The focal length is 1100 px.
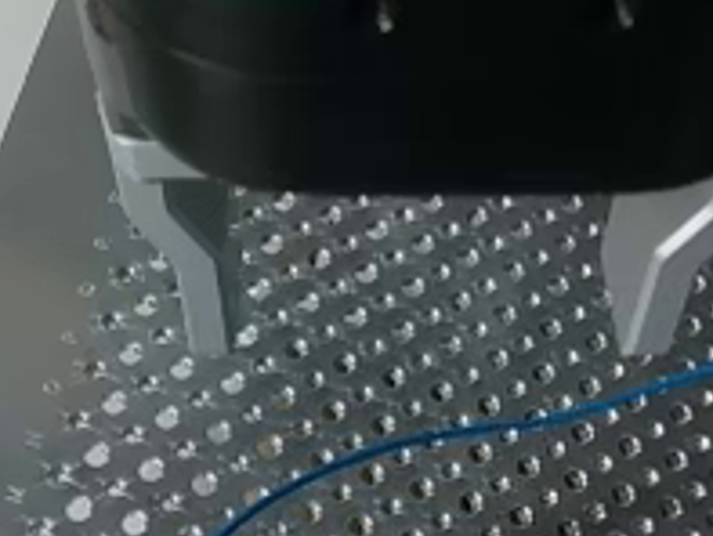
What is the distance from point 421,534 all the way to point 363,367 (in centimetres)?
6.7

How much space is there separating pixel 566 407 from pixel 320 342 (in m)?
0.104

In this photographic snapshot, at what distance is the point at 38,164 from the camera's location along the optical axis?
0.430 m

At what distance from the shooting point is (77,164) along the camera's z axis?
1.424 ft

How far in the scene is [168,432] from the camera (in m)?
0.404

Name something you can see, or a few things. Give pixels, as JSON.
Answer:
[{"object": "thin blue cable", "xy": [501, 429]}]

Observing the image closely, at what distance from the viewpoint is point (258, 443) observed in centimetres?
41.0

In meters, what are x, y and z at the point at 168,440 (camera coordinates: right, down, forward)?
(-0.069, 0.063, 0.403)

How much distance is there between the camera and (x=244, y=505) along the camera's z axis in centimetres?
40.0

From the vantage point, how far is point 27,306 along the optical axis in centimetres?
40.9

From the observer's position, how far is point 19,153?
430 millimetres

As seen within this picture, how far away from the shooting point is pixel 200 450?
0.404 meters

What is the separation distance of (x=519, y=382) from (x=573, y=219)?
8.0cm

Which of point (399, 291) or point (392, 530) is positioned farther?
point (399, 291)

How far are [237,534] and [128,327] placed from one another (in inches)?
3.44

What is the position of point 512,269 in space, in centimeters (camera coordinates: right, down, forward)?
(6.5, 0.1, 46.2)

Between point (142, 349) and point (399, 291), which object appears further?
point (399, 291)

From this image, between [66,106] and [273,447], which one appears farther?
[66,106]
